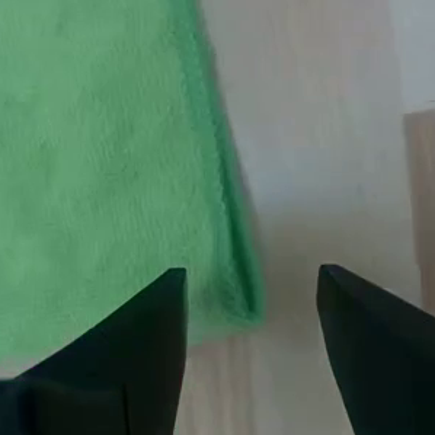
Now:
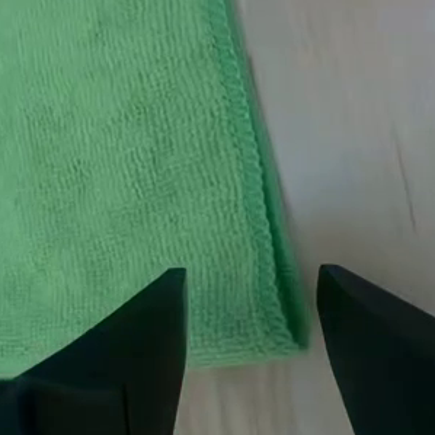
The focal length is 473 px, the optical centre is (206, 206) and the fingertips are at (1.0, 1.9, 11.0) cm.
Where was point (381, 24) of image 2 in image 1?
[332, 13]
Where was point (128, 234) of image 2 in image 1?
[92, 215]
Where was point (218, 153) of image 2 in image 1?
[178, 136]
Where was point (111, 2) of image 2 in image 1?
out of view
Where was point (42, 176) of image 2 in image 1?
[7, 160]
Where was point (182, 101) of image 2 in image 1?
[143, 86]
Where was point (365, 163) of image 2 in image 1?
[319, 148]
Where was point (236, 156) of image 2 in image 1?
[194, 139]
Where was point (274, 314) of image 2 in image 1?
[231, 285]
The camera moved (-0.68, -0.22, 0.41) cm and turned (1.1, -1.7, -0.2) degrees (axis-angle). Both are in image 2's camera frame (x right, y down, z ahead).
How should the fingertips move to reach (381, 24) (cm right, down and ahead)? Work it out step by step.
Match in image 1: (332, 13)
Lens distortion: small
With the camera's turn undone = (332, 13) rotated by (-1.1, 1.7, 0.2) degrees = (347, 22)
Parallax in x = 347 - 381 = -34 px
Pixels from centre = 347 - 206 = 141 px
Depth = (focal length * move right - pixels from centre * move ahead) / parallax = (473 * (-0.68) - 141 * 0.41) / (-34) = (-321.64 - 57.81) / (-34) = -379.45 / (-34) = 11.2 cm
Right of the camera = (x - centre x) * depth / focal length = (381 - 206) * 11.2 / 473 = 4.1 cm
Down from the camera = (y - centre y) * depth / focal length = (24 - 206) * 11.2 / 473 = -4.3 cm
From the fingertips = (right, down, depth) - fingertips = (4.1, -4.3, 11.2) - (1.0, 1.9, 11.0) = (3.1, -6.2, 0.2) cm
Between the fingers? no
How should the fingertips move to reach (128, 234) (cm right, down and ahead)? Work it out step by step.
Match in image 1: (92, 215)
Lens distortion: small
With the camera's turn undone = (92, 215) rotated by (-1.1, 1.7, 0.2) degrees = (107, 224)
Parallax in x = 107 - 128 = -21 px
Pixels from centre = 107 - 206 = -99 px
Depth = (focal length * move right - pixels from centre * move ahead) / parallax = (473 * (-0.68) - (-99) * 0.41) / (-21) = (-321.64 - (-40.59)) / (-21) = -281.05 / (-21) = 13.4 cm
Right of the camera = (x - centre x) * depth / focal length = (128 - 206) * 13.4 / 473 = -2.2 cm
Down from the camera = (y - centre y) * depth / focal length = (234 - 206) * 13.4 / 473 = 0.8 cm
From the fingertips = (right, down, depth) - fingertips = (-2.2, 0.8, 13.4) - (1.0, 1.9, 11.0) = (-3.2, -1.1, 2.4) cm
Between the fingers? no
